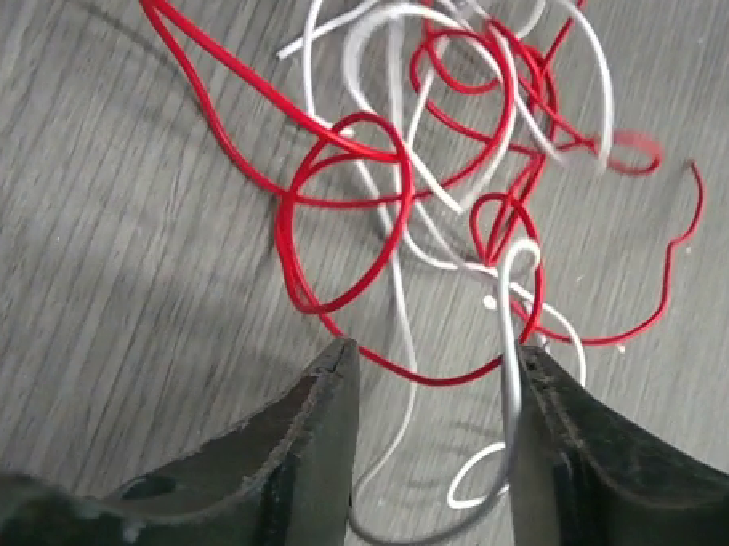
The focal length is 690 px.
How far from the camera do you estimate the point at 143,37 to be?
0.145 m

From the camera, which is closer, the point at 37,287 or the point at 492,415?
the point at 37,287

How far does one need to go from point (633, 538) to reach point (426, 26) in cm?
15.2

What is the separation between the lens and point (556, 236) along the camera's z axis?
208mm

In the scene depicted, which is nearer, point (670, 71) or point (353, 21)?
point (353, 21)

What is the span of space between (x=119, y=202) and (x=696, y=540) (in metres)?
0.127

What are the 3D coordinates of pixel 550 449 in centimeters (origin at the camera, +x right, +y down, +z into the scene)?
(2.4, 2.3, 8.7)

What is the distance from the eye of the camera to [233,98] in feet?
0.507

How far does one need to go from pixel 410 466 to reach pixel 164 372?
7.1cm

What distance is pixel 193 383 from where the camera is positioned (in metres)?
0.154

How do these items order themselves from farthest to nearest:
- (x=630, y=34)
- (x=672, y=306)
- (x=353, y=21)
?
1. (x=672, y=306)
2. (x=630, y=34)
3. (x=353, y=21)

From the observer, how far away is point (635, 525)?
5.1 cm

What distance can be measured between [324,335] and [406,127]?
56 mm

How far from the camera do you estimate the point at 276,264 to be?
16.2cm

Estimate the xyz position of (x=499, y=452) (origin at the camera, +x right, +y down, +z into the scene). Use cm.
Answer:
(4.0, 5.3, 20.0)

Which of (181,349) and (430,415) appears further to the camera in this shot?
(430,415)

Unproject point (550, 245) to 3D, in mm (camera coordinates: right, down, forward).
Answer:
(57, -8, 206)

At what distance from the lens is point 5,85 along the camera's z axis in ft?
0.438

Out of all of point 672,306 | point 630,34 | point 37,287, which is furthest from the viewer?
point 672,306

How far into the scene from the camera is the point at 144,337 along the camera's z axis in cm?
14.9

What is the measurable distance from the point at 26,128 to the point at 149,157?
2.2 centimetres

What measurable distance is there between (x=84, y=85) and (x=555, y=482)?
0.373 feet

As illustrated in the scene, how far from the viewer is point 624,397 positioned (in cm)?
22.9
